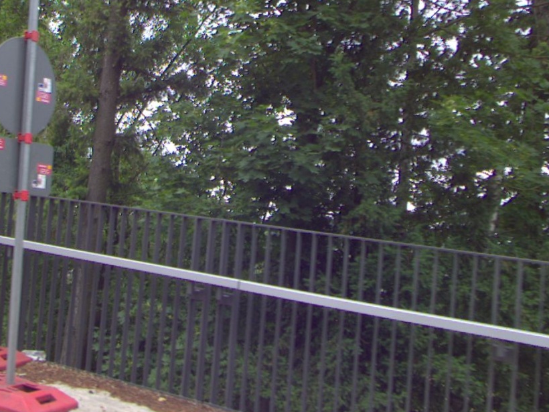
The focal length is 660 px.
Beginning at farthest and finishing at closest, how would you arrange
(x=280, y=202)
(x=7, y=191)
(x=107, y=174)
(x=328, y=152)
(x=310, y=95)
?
1. (x=107, y=174)
2. (x=310, y=95)
3. (x=280, y=202)
4. (x=328, y=152)
5. (x=7, y=191)

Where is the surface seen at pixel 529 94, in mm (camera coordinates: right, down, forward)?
(3417, -1455, 9569)

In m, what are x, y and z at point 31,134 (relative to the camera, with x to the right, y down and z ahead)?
(-1.53, -0.44, 4.01)

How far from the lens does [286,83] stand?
8.77 metres

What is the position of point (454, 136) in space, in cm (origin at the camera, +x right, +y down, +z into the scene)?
(172, -65, 674)

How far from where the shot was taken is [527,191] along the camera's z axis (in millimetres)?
8418

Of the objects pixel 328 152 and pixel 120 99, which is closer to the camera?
pixel 328 152

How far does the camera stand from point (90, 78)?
9662 mm

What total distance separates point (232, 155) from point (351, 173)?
1.34 meters

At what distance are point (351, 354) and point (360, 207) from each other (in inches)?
69.8

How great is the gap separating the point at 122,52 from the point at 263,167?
3578 mm

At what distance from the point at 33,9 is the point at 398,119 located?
466 cm

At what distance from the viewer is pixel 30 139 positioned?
4.02m

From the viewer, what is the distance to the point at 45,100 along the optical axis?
418 centimetres

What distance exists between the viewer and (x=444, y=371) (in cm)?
630

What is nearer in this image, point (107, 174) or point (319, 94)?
point (319, 94)

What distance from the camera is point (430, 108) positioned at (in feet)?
25.0

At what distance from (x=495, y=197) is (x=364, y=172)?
4.77 feet

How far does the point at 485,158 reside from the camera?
735 cm

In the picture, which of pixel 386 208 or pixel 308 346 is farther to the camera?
pixel 308 346

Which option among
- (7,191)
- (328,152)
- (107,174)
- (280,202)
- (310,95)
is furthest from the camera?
(107,174)

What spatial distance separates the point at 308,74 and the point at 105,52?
12.3 ft

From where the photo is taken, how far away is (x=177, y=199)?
8.68 metres
